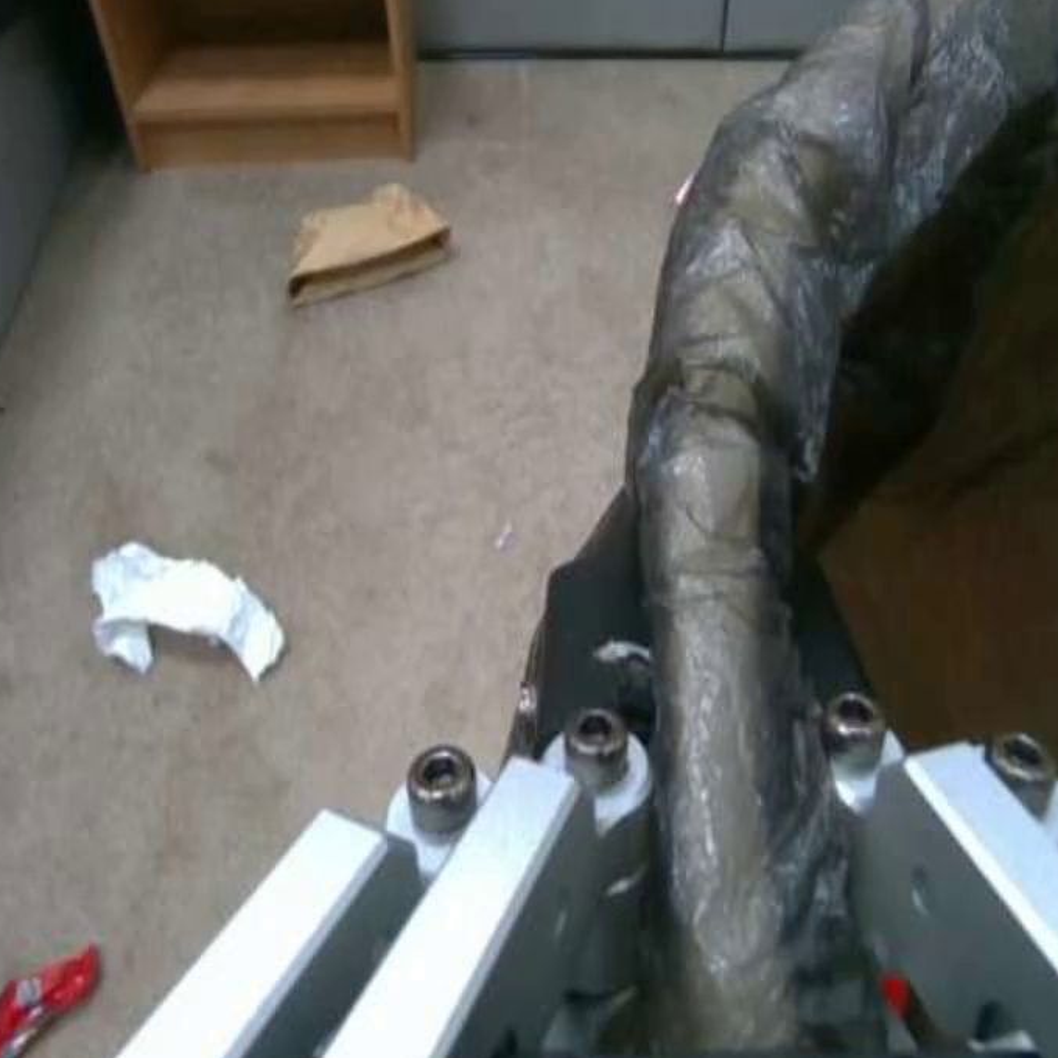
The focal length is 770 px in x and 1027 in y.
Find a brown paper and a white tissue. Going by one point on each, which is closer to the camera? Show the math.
Brown paper: at (358, 246), depth ≈ 90.4 cm
White tissue: at (147, 588), depth ≈ 62.4 cm
Compare the depths: 62.4 < 90.4
Closer to the camera: white tissue
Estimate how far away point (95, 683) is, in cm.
61.0
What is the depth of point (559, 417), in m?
0.800
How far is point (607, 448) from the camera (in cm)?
77.4
